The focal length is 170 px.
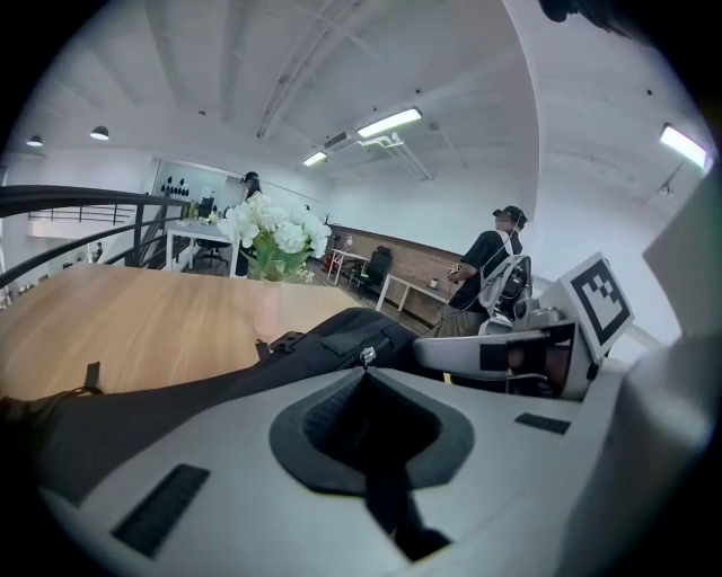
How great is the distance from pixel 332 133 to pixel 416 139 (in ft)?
6.688

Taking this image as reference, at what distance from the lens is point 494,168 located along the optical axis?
2009 millimetres

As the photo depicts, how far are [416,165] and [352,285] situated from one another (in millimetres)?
2770

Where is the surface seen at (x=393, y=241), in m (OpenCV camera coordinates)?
(0.680, -0.944, 3.483)

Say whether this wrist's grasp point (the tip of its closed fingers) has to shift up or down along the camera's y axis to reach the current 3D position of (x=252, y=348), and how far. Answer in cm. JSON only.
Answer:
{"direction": "down", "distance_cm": 7.1}

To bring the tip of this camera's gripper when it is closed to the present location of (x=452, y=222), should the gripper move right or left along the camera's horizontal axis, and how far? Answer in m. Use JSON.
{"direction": "right", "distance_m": 1.559}

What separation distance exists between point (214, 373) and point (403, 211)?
3681mm

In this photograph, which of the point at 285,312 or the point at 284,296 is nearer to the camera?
the point at 285,312

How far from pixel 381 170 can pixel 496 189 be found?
2677 mm

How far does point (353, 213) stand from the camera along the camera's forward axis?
4.281m

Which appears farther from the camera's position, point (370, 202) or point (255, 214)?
point (370, 202)

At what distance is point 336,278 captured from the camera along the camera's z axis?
376.0cm

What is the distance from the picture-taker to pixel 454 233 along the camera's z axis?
258.4 centimetres

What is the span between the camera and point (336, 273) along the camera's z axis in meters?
4.001

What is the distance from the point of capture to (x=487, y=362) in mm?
95

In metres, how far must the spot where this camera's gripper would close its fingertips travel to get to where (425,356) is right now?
0.046

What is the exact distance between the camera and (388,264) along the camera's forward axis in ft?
11.212

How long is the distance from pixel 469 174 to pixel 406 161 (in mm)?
1135

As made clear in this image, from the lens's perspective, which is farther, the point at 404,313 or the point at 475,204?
the point at 404,313

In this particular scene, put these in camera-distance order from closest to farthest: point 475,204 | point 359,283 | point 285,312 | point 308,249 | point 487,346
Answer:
1. point 487,346
2. point 308,249
3. point 285,312
4. point 475,204
5. point 359,283

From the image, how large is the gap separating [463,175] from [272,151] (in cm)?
507.0

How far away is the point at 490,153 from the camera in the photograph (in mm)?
1884

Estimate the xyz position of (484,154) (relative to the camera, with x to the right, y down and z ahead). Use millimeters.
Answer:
(1993, -2126, 1963)

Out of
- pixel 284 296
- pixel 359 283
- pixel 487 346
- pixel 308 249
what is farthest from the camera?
pixel 359 283

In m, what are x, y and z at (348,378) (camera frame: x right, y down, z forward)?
(-0.007, 0.053, 0.091)

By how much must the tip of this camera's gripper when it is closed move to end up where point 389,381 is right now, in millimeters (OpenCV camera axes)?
(8, -1, -24)

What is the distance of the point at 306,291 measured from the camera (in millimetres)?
689
